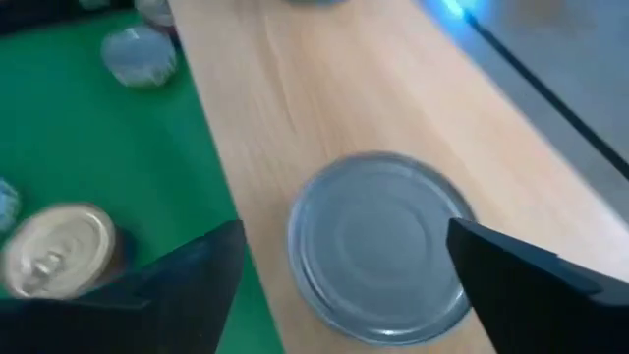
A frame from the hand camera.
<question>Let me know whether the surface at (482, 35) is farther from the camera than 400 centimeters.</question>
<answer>no</answer>
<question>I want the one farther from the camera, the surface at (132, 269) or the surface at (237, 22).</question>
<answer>the surface at (132, 269)</answer>
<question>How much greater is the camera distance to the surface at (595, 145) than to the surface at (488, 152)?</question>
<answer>about 124.1 centimeters</answer>
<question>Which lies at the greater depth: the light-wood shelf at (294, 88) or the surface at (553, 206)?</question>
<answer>the light-wood shelf at (294, 88)</answer>
